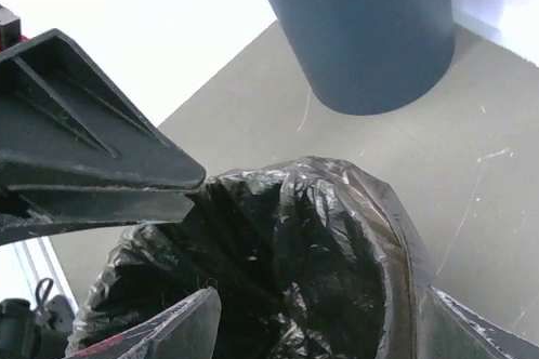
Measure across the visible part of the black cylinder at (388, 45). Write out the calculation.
Physical size ~ 22.2 cm
Endpoints: (291, 45), (454, 45)
Size in pixels = 454 - 291 = 163 px
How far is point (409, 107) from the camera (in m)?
0.591
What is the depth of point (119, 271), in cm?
30.7
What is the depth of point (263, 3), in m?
0.762
